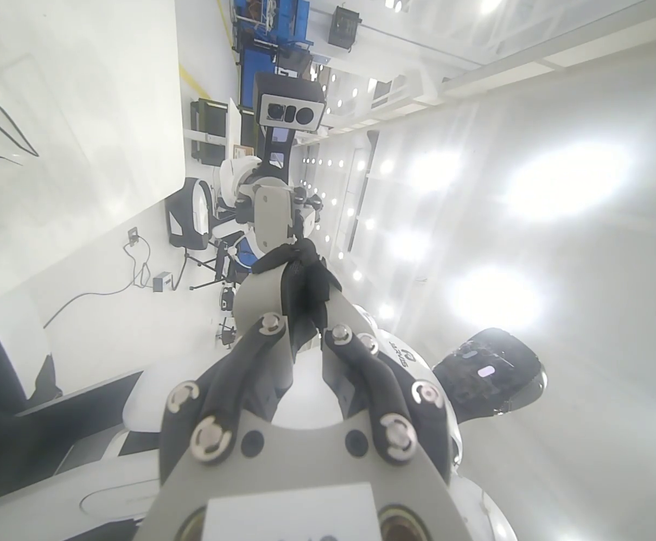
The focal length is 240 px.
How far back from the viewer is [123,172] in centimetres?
36.7

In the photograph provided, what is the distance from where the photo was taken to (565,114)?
350.8 centimetres

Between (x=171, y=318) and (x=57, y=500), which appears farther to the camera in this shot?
(x=171, y=318)

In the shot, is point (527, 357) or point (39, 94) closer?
point (39, 94)

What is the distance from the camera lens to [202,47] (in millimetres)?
2861

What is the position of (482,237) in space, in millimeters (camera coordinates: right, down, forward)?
(2513, -530, 4206)

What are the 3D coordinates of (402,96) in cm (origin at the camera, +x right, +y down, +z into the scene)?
(143.8, -341.6, 490.3)

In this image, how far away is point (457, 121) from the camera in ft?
15.151

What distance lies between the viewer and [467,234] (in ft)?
14.427

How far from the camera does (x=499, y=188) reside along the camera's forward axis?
13.255 feet

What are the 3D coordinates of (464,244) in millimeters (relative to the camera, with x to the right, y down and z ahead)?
(2351, -448, 4433)

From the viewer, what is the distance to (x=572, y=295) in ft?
10.600

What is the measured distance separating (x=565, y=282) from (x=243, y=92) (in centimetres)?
618.5

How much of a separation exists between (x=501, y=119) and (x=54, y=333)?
5.720m

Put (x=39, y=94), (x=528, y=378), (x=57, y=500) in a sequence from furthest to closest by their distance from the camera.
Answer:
(x=528, y=378) > (x=57, y=500) > (x=39, y=94)

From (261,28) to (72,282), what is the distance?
5469 millimetres

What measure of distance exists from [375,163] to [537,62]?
10.107 feet

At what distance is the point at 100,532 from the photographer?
0.368m

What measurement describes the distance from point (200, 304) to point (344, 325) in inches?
159.51

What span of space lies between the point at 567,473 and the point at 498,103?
17.122 ft

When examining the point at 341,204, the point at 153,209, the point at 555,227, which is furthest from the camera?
the point at 341,204

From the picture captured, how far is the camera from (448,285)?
4.635 metres
